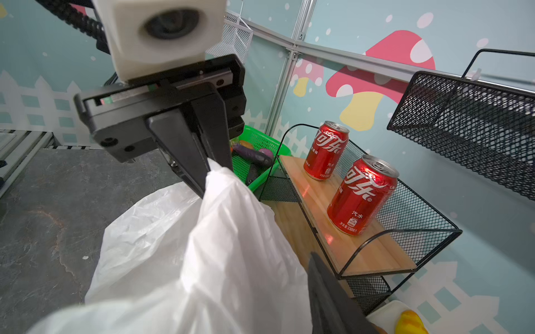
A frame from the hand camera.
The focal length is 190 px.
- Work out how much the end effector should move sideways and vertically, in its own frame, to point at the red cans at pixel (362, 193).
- Right: 0.146 meters, down: 0.075 meters.
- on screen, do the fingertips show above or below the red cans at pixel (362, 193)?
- Below.
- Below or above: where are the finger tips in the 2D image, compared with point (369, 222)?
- Below.
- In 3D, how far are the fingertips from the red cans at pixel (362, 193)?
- About 0.227 meters.
